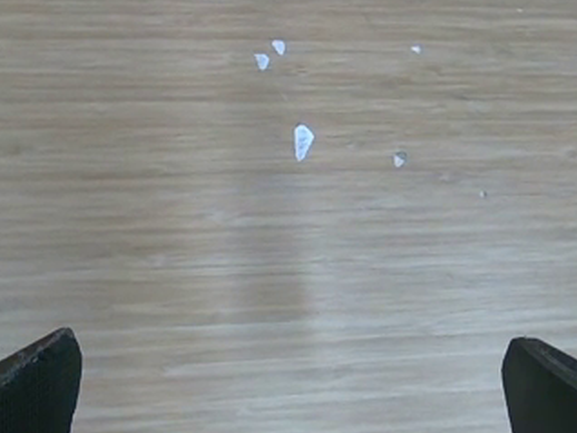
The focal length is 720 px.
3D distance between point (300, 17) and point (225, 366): 6.5in
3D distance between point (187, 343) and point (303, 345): 2.1in
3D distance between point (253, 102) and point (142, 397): 5.7in
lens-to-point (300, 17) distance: 13.3in
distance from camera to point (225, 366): 12.8in
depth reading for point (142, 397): 12.6in
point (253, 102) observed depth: 13.1in
